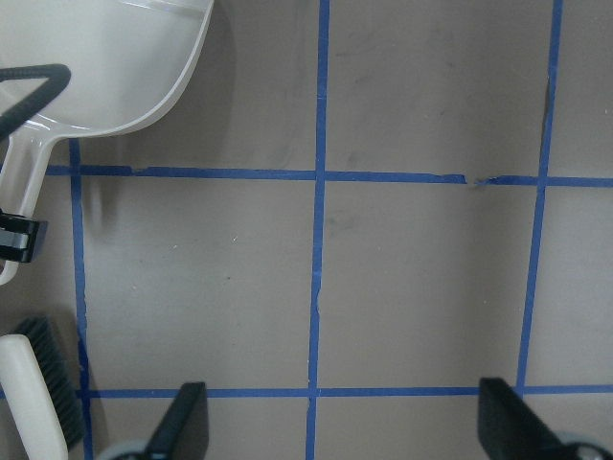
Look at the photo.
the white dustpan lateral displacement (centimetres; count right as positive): -18.5
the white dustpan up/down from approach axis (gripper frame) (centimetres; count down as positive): -20.4
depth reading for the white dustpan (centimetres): 42.7
